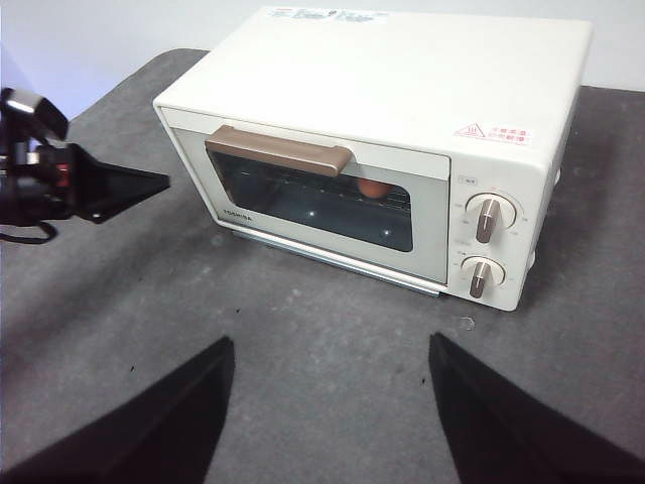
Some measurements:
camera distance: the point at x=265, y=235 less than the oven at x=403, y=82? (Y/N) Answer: N.
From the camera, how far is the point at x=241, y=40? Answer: Maybe 49.1 cm.
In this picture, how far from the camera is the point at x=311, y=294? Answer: Its depth is about 50.8 cm.
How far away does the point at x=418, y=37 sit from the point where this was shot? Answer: Approximately 43.0 cm.
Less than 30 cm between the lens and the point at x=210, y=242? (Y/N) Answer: N.
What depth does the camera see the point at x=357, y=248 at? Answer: I'd estimate 47.7 cm.
